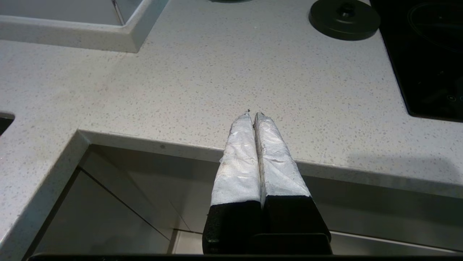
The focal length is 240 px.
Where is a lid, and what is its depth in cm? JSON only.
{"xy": [344, 19], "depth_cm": 46.8}
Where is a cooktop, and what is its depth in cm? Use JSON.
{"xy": [421, 24], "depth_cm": 48.0}
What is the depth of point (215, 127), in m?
0.343
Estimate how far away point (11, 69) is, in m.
0.416
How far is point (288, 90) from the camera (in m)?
0.384
